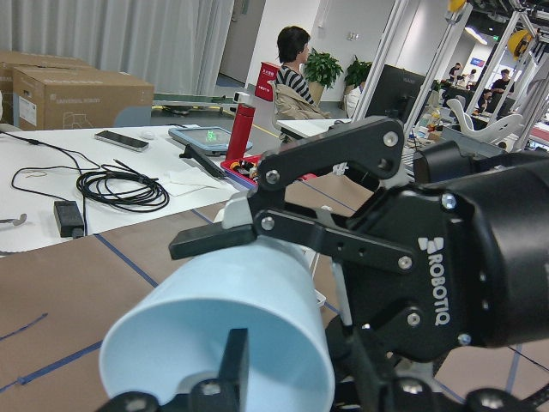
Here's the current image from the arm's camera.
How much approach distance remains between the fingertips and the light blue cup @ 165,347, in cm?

about 0.9 centimeters

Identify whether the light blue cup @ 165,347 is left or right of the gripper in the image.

left

